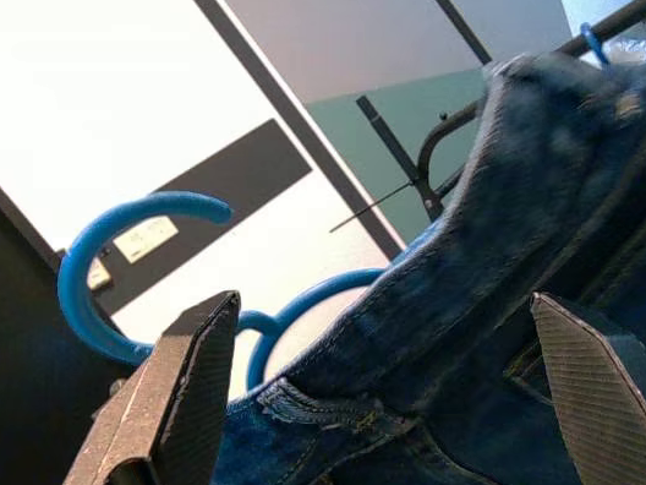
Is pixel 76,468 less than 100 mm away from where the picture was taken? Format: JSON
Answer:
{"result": true}
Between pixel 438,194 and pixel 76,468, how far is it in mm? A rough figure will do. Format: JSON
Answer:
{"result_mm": 797}
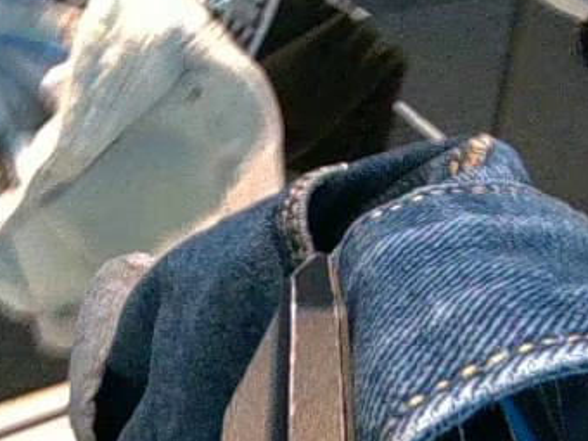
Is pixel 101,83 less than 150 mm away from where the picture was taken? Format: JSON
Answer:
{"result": false}
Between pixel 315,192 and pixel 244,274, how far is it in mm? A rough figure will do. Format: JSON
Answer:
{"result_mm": 18}
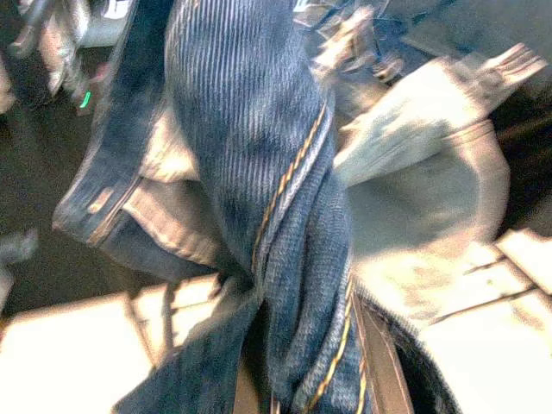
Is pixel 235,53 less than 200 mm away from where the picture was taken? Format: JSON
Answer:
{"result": true}
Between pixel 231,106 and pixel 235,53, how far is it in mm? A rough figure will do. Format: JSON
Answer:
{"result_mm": 11}
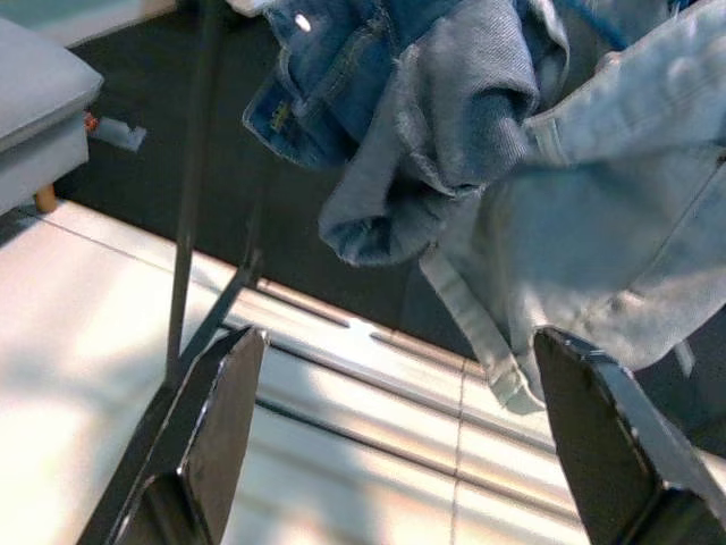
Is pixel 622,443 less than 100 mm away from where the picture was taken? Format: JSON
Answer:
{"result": true}
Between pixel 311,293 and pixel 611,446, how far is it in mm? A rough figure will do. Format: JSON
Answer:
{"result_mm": 928}
